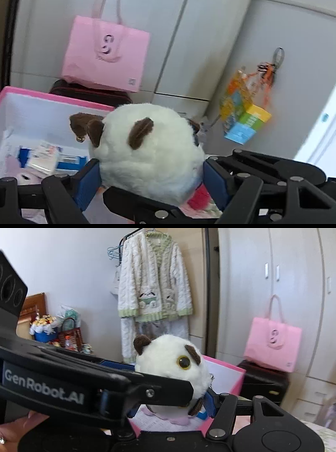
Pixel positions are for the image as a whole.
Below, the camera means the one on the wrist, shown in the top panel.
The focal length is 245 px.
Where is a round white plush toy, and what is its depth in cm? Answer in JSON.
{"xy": [148, 153], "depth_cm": 13.6}
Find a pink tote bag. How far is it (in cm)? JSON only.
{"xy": [105, 52], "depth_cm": 94.6}
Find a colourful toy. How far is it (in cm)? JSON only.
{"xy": [246, 111], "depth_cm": 91.1}
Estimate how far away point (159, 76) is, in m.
1.207
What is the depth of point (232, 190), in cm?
10.5
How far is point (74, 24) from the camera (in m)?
0.896
